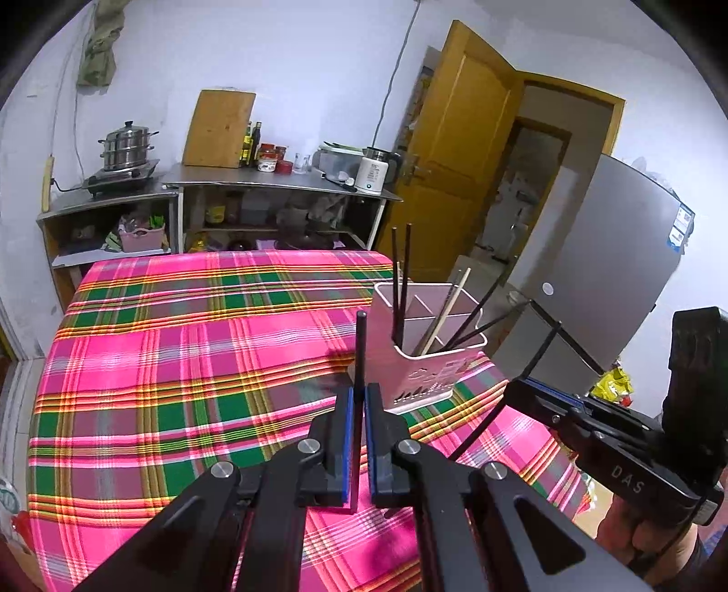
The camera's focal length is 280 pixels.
Which is closer to where the photo was taken from, the point at (158,162) or the point at (201,299)?
A) the point at (158,162)
B) the point at (201,299)
Answer:
B
What's farther from the viewpoint: the point at (265,535) or the point at (178,245)?
A) the point at (265,535)
B) the point at (178,245)
Answer:
B
Work out which of the point at (595,269) and the point at (408,193) is closer to the camera.
A) the point at (408,193)
B) the point at (595,269)
Answer:
B
Estimate the camera's range to the point at (562,458).
A) 154.4 cm
B) 326.7 cm
C) 34.5 cm
D) 73.0 cm
Answer:
C
